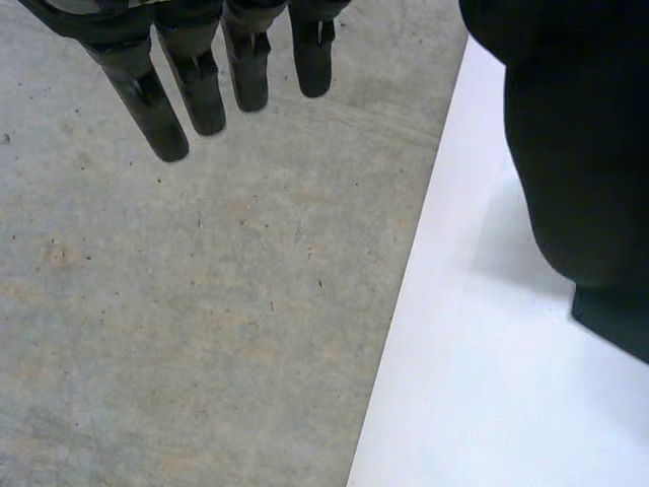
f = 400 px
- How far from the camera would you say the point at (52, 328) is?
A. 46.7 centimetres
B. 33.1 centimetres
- A.
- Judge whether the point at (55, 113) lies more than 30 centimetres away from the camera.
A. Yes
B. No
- A.
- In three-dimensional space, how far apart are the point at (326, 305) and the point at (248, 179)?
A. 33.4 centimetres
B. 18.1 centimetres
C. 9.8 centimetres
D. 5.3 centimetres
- B.
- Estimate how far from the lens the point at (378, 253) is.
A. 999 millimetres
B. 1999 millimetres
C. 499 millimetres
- C.
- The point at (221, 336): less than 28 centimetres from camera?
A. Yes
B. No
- B.
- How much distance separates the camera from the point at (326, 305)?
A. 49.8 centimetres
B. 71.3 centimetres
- A.
